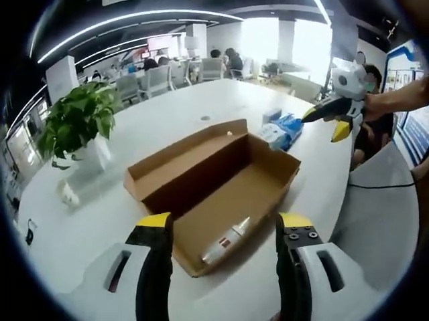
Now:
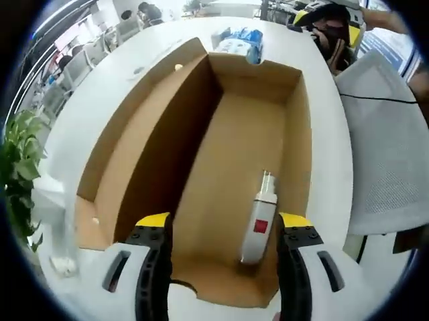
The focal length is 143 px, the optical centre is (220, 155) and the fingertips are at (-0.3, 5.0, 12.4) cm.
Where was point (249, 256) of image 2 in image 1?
[208, 257]
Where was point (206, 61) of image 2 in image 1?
[244, 138]
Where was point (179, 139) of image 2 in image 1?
[208, 178]
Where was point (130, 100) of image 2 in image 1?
[191, 139]
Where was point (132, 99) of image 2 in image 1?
[193, 139]
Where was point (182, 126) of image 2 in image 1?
[213, 171]
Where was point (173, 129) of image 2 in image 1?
[207, 170]
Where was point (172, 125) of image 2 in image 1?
[208, 168]
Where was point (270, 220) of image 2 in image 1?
[232, 242]
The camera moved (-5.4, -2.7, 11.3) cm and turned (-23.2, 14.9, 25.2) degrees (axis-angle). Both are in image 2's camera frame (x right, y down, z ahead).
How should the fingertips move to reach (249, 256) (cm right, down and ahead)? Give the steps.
In image 1: (208, 257)
Lens distortion: large, but it mostly cancels out here
Corrected for the turn = (208, 257) rotated by (23.2, -14.9, -25.2) degrees = (202, 192)
Disparity in y = 192 - 256 = -64 px
Pixels from centre = 192 - 155 = 37 px
Depth = (focal length * move down - pixels from centre * move ahead) / disparity = (143 * (-2.7) - 37 * 11.3) / (-64) = (-386.1 - 418.1) / (-64) = -804.2 / (-64) = 12.6 cm
Right of the camera ~ 3.1 cm
Down from the camera ~ 11.2 cm
Offset = (right, down, depth) - fingertips = (3.1, 11.2, 12.6) - (-0.3, 5.0, 12.4) = (3.4, 6.2, 0.2) cm
Between the fingers? no
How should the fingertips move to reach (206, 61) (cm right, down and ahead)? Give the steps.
In image 1: (244, 138)
Lens distortion: too large to triangulate
Depth ~ 18.3 cm
Right of the camera ~ -2.2 cm
Down from the camera ~ -14.4 cm
Offset = (right, down, depth) - fingertips = (-2.2, -14.4, 18.3) - (-0.3, 5.0, 12.4) = (-1.9, -19.4, 5.9) cm
Between the fingers? no
